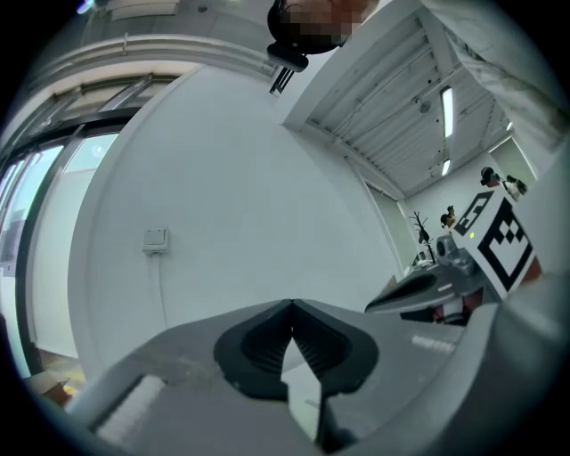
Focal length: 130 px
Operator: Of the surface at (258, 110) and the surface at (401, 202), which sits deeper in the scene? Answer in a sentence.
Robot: That would be the surface at (401, 202).
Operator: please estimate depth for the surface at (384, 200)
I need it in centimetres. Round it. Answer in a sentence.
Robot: It's 263 centimeters away.
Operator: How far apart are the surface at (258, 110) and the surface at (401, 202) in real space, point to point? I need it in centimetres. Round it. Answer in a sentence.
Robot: It comes to 458 centimeters.
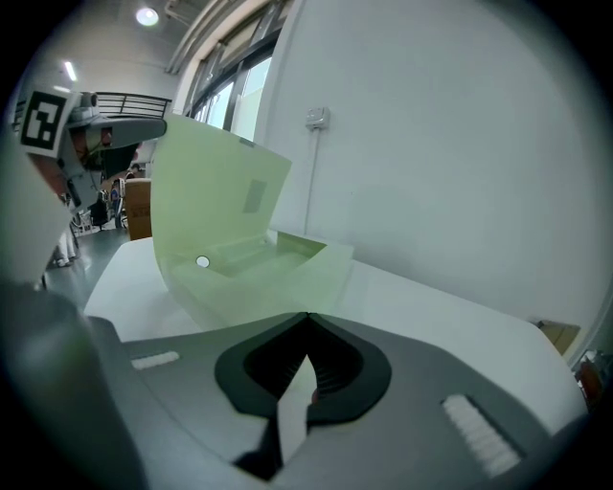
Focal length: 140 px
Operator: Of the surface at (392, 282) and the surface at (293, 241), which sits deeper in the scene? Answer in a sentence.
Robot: That would be the surface at (293, 241).
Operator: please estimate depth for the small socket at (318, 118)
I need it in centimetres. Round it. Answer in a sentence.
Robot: It's 44 centimeters away.
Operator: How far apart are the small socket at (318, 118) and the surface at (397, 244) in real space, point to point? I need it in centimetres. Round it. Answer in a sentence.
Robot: It comes to 54 centimeters.
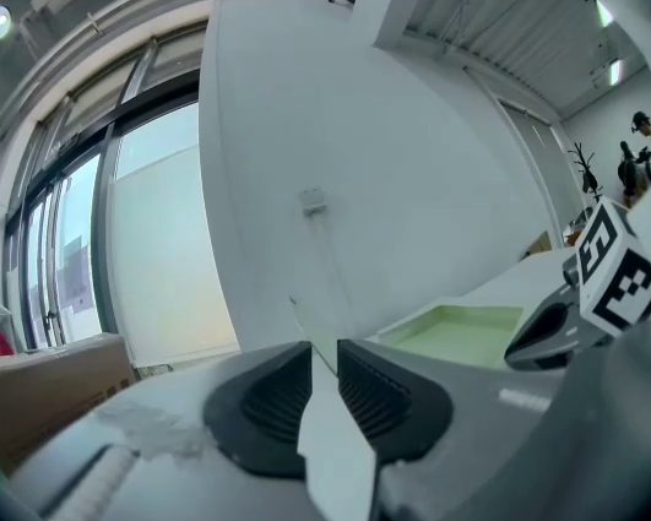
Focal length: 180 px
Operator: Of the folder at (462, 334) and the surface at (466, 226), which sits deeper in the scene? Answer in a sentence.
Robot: That would be the surface at (466, 226).
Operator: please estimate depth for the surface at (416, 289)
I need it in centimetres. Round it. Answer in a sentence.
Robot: It's 65 centimeters away.
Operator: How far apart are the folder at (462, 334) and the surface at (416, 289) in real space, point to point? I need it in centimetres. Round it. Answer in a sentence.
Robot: It comes to 29 centimeters.
